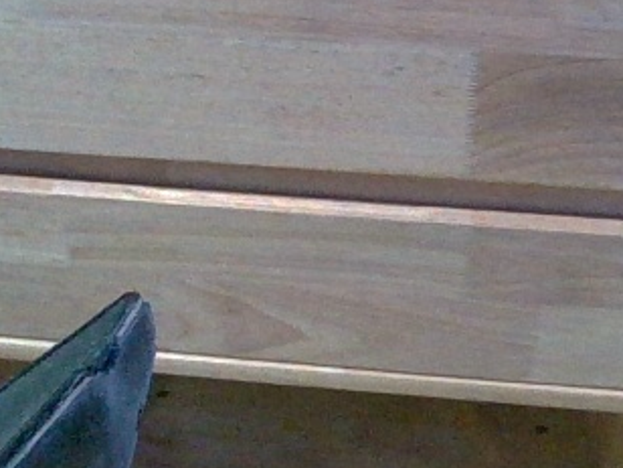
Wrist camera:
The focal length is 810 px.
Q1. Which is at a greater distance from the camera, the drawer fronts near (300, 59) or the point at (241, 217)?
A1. The point at (241, 217)

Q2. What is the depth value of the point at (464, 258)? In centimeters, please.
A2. Roughly 48.8 cm

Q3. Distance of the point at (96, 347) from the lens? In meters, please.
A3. Roughly 0.090 m

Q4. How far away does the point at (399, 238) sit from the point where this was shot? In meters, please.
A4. Roughly 0.487 m

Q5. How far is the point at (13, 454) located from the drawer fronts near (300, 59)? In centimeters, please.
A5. Roughly 36.8 cm

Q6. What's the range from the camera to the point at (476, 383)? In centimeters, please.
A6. Roughly 55.2 cm

